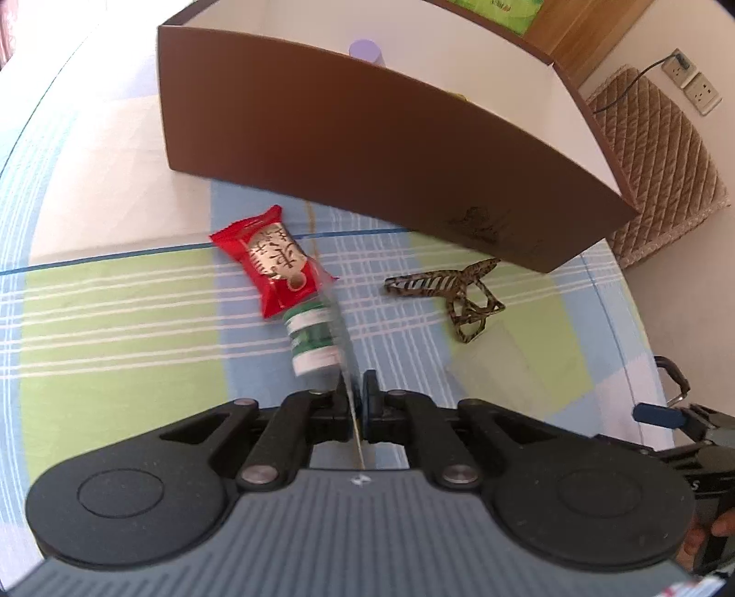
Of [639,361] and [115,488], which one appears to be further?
[639,361]

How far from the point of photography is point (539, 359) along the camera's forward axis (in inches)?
10.01

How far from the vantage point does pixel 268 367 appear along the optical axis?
19.2cm

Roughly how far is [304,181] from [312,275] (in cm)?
6.9

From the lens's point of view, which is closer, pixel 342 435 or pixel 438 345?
pixel 342 435

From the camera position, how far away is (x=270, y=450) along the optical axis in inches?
2.66

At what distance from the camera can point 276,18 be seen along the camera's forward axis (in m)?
0.293

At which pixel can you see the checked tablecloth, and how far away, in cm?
(115, 331), 16.7 cm

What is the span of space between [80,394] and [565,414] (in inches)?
14.00

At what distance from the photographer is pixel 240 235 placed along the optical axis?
201mm

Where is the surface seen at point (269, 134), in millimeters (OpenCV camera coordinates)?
(-55, -95, 185)

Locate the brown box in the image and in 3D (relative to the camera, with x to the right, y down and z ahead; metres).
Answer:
(367, 137), at (0.004, -0.089, 0.183)

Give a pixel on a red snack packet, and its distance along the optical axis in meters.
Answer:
(271, 261), 0.195 meters

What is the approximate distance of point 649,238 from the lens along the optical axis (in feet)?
1.889

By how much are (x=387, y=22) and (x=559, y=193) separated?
27.7cm

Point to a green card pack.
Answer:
(312, 340)

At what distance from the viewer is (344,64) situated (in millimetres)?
140

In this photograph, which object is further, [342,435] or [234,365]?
[234,365]

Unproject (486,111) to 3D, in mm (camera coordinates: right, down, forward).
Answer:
(66, -96, 154)

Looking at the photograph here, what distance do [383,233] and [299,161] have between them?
85 mm

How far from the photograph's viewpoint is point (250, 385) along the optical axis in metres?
0.184
